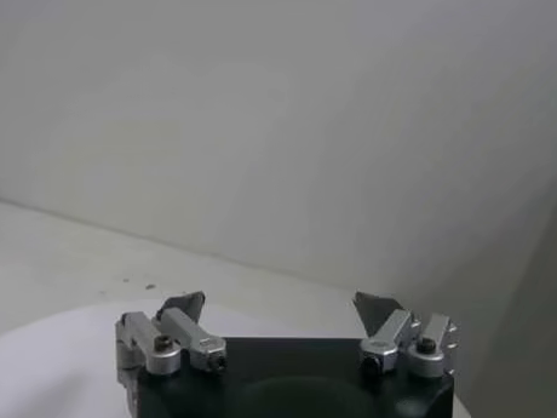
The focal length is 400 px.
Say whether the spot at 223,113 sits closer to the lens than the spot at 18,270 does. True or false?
False.
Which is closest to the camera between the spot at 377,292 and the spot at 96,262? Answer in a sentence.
The closer one is the spot at 96,262.
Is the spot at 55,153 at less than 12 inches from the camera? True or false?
False.
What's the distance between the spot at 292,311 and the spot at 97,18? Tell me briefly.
19.0 inches or so.
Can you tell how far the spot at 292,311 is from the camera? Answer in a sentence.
It's 19.3 inches away.
